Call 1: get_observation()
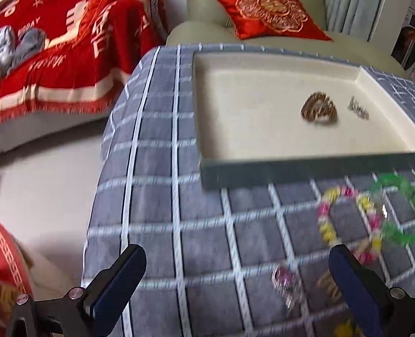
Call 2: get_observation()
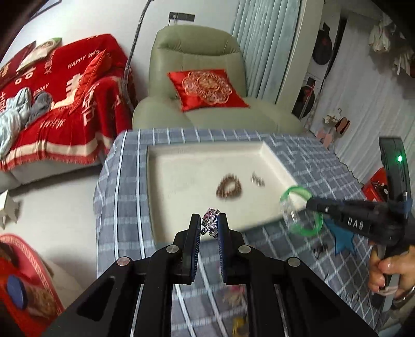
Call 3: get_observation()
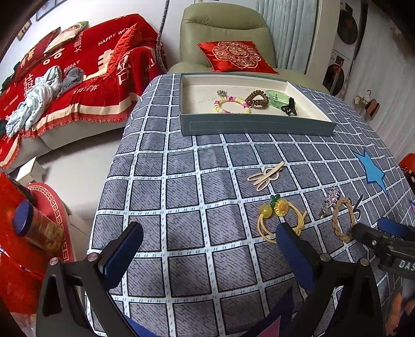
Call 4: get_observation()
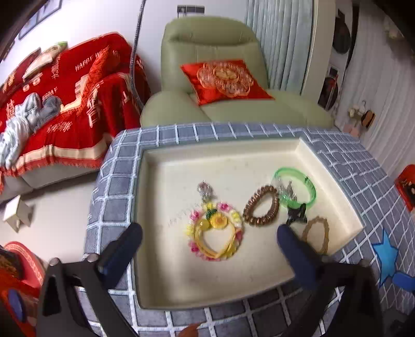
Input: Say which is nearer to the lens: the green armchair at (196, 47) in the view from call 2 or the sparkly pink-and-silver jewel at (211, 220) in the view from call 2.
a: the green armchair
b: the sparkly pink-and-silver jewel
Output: b
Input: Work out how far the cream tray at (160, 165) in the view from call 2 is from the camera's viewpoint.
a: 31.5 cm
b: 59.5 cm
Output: a
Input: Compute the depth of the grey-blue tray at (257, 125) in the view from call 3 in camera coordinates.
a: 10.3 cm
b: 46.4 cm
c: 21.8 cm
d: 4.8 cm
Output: c
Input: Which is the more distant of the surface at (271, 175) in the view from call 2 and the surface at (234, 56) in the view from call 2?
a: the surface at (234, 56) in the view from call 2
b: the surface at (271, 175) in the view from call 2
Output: a
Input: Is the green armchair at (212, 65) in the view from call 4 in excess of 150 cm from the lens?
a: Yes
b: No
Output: b
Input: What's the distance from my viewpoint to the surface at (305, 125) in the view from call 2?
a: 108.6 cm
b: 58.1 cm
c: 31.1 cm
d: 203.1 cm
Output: d
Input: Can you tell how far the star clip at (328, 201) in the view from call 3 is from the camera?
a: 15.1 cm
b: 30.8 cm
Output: a
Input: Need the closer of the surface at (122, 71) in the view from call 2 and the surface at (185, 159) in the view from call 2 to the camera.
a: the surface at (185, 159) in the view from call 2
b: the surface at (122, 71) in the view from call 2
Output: a
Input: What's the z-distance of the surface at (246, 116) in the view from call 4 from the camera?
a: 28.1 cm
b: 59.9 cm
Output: b
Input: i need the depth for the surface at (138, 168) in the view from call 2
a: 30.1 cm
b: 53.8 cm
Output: a
